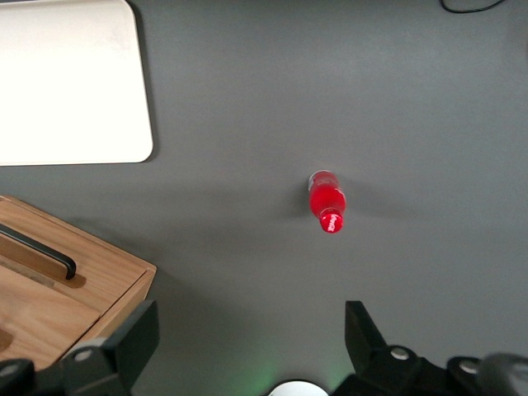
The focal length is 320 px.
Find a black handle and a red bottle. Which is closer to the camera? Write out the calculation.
Black handle: at (25, 239), depth: about 52.1 cm
Red bottle: at (325, 193), depth: about 44.9 cm
Comparison: 44.9 < 52.1
Answer: red bottle
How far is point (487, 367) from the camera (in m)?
0.088
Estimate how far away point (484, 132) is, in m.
0.519
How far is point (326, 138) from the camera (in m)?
0.545
